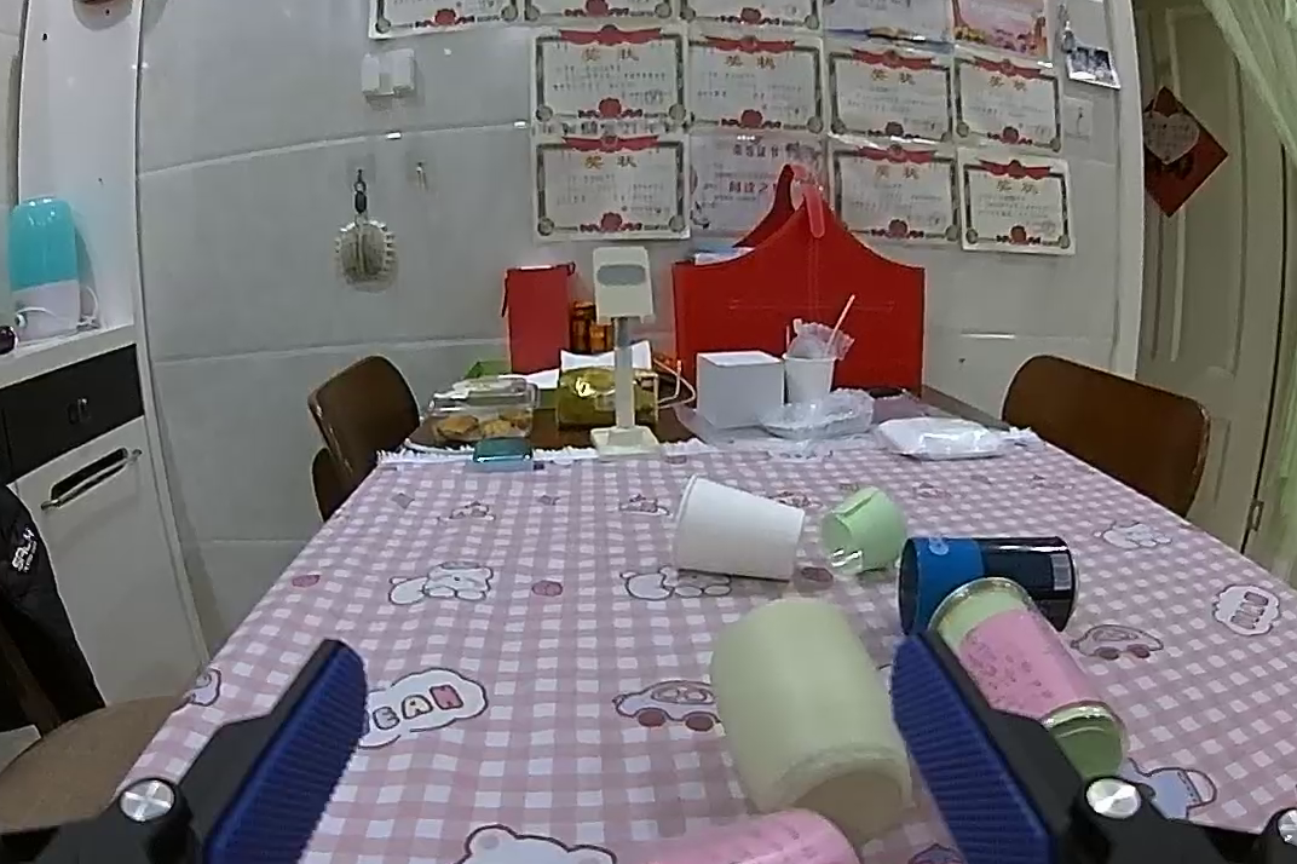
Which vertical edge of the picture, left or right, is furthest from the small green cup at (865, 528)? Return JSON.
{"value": "left"}
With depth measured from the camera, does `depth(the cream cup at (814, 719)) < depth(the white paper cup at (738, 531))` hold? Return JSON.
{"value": "yes"}
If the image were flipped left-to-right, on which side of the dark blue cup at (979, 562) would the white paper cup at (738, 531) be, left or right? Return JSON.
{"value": "right"}
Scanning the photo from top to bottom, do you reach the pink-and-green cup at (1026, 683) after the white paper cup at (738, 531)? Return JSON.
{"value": "yes"}
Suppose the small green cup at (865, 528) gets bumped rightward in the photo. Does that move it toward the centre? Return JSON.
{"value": "no"}
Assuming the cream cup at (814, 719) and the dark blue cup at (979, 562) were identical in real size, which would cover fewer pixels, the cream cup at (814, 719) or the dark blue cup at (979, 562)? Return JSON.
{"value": "the dark blue cup"}
